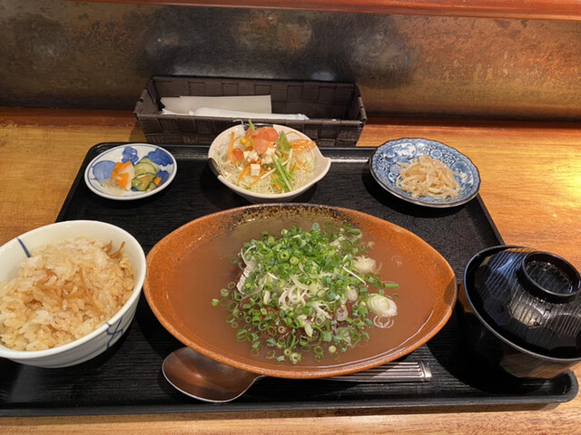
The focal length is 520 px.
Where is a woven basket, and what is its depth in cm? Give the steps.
Position in the image: (285, 96)
Edge pixels: (136, 109), (363, 111)
Span in pixels = √((363 - 136)² + (111 - 109)²) = 227 px
Actual span ≈ 25.2 cm
Distance = focal length · actual span / span in pixels = 520 · 25.2 / 227 = 57.7 cm
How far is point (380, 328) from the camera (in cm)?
39.6
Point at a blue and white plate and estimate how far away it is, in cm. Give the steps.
Position in the image: (412, 151)
Edge pixels: (370, 158), (479, 181)
Span in pixels = √((479 - 370)² + (181 - 158)²) = 111 px
Actual span ≈ 11.4 cm
Distance = focal length · actual span / span in pixels = 520 · 11.4 / 111 = 53.4 cm
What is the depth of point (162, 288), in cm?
39.5
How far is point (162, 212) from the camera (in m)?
0.479
